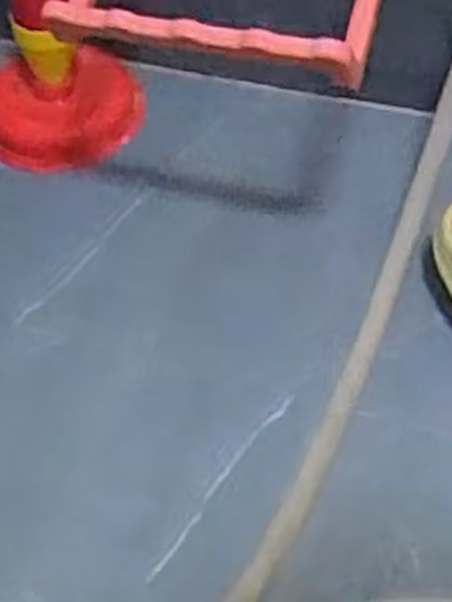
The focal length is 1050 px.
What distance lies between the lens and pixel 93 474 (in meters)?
0.753

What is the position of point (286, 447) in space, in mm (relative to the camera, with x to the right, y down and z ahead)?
(42, 101, 754)

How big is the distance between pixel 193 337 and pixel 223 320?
0.027 metres

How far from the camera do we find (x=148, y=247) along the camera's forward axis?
0.861 m

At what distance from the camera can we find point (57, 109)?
93.0 cm

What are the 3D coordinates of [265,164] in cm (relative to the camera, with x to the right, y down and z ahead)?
(3.4, -12.0, 91.2)

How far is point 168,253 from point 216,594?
11.11 inches

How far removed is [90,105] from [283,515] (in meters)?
0.429

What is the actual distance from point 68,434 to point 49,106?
1.033ft

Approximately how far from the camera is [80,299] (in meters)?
0.840

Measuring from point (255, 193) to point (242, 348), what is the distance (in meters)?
0.160

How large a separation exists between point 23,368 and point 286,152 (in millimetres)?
296

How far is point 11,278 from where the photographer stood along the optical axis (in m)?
0.862

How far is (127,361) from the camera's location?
803mm

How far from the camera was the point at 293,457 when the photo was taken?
752 millimetres

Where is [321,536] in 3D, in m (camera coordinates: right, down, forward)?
(0.062, 0.149, 0.699)

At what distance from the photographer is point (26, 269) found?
86.4 cm

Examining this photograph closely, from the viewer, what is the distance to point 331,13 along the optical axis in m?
0.960
